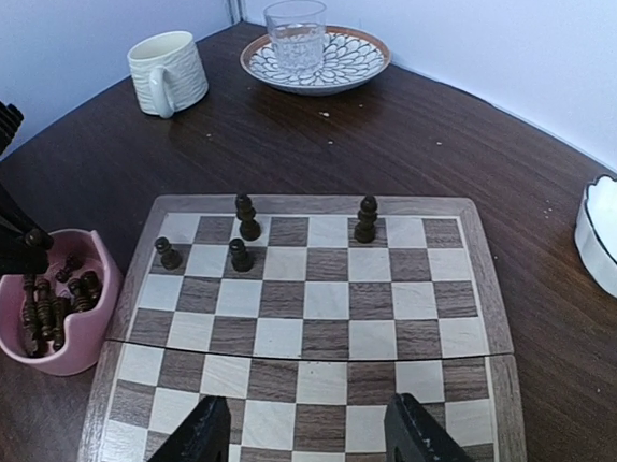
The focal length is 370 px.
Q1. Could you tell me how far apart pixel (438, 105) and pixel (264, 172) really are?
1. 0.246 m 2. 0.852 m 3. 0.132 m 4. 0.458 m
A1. 1

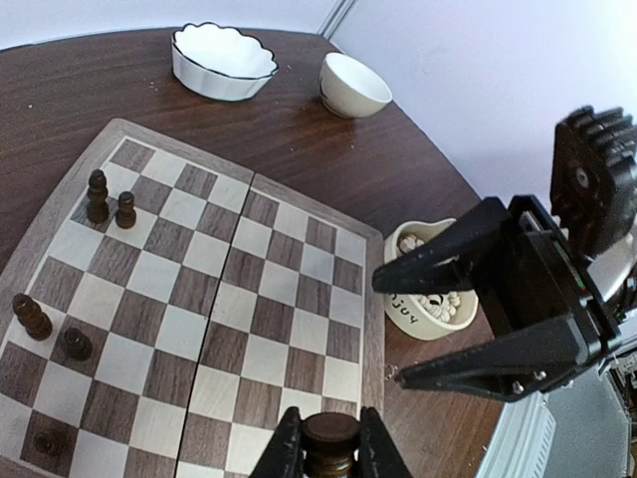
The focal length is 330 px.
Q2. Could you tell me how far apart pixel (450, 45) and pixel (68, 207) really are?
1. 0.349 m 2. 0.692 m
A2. 2

